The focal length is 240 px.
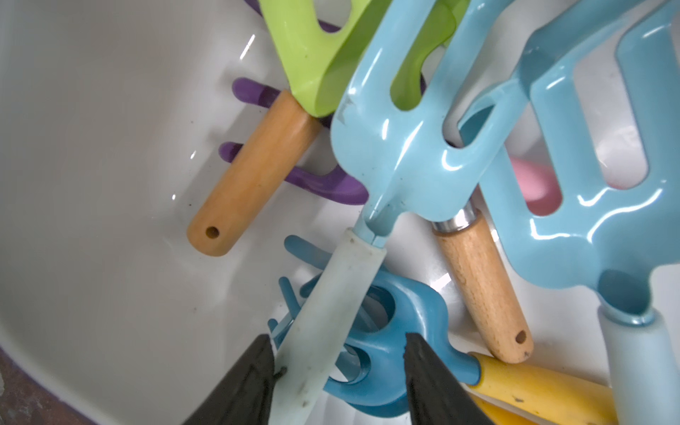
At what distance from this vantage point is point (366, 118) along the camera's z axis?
0.086m

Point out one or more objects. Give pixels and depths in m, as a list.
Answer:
- light-blue hand rake (401, 147): 0.089 m

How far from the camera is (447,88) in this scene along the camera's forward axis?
0.275 feet

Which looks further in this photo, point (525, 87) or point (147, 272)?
point (147, 272)

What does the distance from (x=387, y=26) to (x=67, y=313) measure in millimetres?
155

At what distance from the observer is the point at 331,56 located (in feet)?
0.280

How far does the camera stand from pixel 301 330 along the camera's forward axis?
0.271ft

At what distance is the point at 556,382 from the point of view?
0.126 meters

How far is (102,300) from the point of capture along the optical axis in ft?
0.337

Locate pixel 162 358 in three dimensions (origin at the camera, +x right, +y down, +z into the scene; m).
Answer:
(-0.079, 0.062, 0.107)

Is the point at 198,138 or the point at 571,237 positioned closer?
the point at 571,237

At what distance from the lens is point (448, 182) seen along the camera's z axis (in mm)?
94

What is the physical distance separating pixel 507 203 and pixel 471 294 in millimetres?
45

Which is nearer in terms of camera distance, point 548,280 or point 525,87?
point 525,87

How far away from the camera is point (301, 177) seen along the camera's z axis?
12.3 centimetres

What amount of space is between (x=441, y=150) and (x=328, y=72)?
0.166 feet

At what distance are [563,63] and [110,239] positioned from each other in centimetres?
19.2

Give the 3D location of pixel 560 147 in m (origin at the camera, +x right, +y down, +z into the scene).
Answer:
(0.082, -0.022, 0.088)
